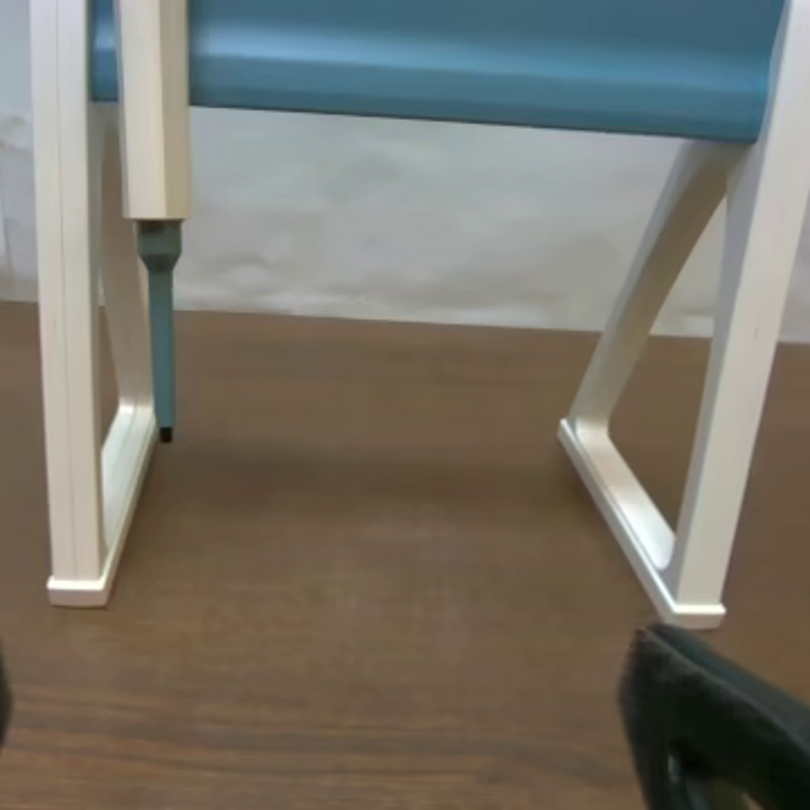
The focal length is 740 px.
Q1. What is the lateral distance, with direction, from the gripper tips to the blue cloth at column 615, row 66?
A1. Right 10.7 centimetres.

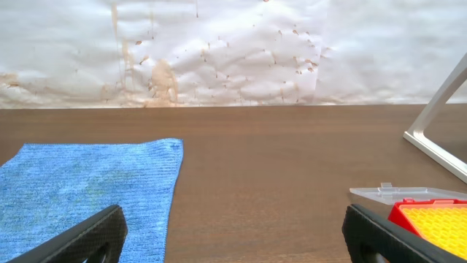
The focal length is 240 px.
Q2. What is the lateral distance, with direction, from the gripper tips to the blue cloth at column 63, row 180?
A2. Left 26.9 centimetres.

